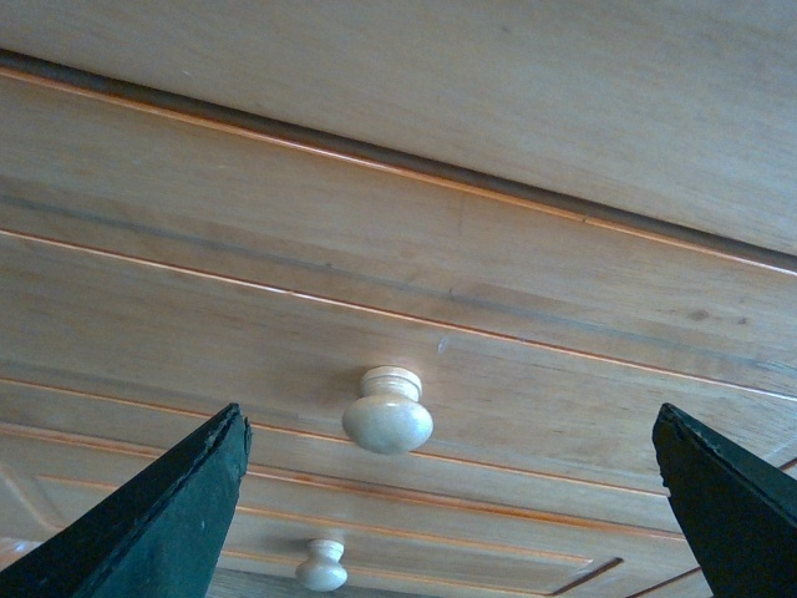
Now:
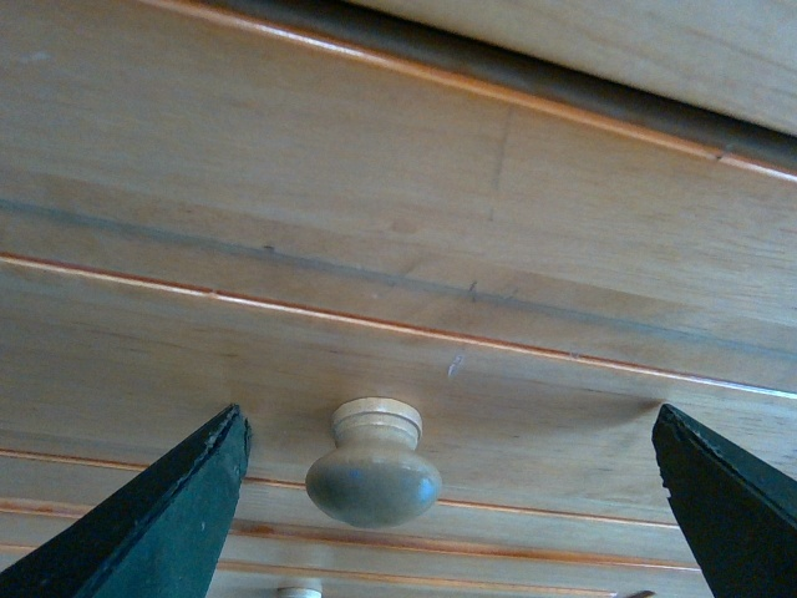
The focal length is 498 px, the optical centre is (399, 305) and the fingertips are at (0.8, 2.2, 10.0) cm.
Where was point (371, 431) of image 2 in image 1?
[386, 388]
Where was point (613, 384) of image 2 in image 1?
[551, 361]
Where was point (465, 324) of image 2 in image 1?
[447, 316]
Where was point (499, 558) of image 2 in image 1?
[488, 514]
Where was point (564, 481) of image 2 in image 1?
[530, 441]
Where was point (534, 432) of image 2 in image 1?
[501, 397]
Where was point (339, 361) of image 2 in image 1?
[367, 339]
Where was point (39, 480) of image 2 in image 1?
[148, 427]
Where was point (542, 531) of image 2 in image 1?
[519, 489]
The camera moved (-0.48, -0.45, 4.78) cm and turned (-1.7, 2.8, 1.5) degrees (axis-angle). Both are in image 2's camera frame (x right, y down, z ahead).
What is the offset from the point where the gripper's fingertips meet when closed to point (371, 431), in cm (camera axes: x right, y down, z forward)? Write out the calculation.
Match in image 1: (386, 388)
Lens distortion: small
Corrected for the turn = (386, 388) rotated by (1.7, -2.8, -1.5) degrees = (364, 374)
Shift in y = 374 - 431 = -57 px
Pixels from centre = 374 - 305 = 69 px
Depth = (focal length × move down - pixels from centre × move ahead) / shift = (498 × (-0.45) - 69 × 4.78) / (-57) = (-224.1 - 329.82) / (-57) = -553.92 / (-57) = 9.7 cm
Right of the camera = (x - centre x) × depth / focal length = (371 - 399) × 9.7 / 498 = -0.5 cm
Down from the camera = (y - centre y) × depth / focal length = (431 - 305) × 9.7 / 498 = 2.5 cm
From the fingertips = (right, down, depth) - fingertips = (-0.5, 2.5, 9.7) - (0.8, 2.2, 10.0) = (-1.3, 0.3, -0.3) cm
If I closed now, would that point be between the fingertips? yes
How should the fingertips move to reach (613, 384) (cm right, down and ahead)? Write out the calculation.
Match in image 1: (551, 361)
Lens distortion: small
Corrected for the turn = (551, 361) rotated by (1.7, -2.8, -1.5) degrees = (526, 342)
Shift in x = 526 - 613 = -87 px
Pixels from centre = 526 - 399 = 127 px
Depth = (focal length × move right - pixels from centre × move ahead) / shift = (498 × (-0.48) - 127 × 4.78) / (-87) = (-239.04 - 607.06) / (-87) = -846.1 / (-87) = 9.7 cm
Right of the camera = (x - centre x) × depth / focal length = (613 - 399) × 9.7 / 498 = 4.2 cm
Down from the camera = (y - centre y) × depth / focal length = (384 - 305) × 9.7 / 498 = 1.5 cm
From the fingertips = (right, down, depth) - fingertips = (4.2, 1.5, 9.7) - (0.8, 2.2, 10.0) = (3.4, -0.7, -0.3) cm
If I closed now, would that point be between the fingertips? maybe
